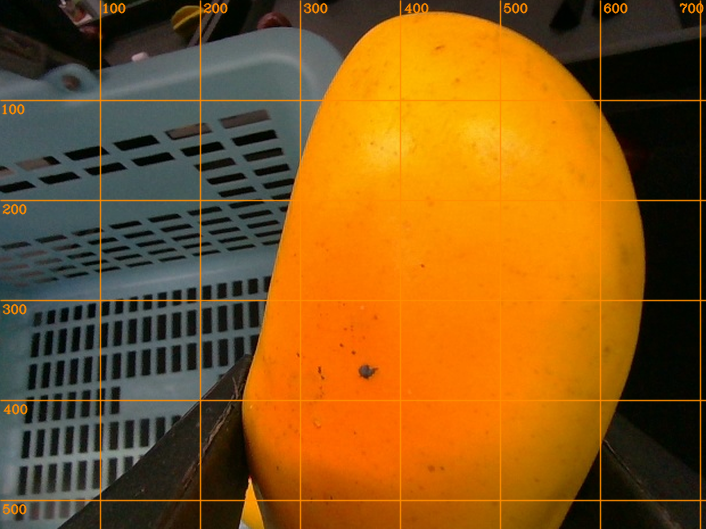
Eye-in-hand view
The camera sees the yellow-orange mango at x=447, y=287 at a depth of 2.4 inches.
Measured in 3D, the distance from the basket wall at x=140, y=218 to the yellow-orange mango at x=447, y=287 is 11.5 inches.
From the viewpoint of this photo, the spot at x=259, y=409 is 2.9 inches away.
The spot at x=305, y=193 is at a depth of 2.8 inches.
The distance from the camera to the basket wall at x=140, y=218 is 12.0 inches.
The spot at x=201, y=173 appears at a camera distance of 10.3 inches.
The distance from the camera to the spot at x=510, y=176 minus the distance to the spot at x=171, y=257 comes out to -12.0 inches.
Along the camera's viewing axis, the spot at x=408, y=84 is 2.6 inches out.
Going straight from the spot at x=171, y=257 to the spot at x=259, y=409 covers 12.6 inches.
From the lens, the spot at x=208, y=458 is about 2.6 inches away.
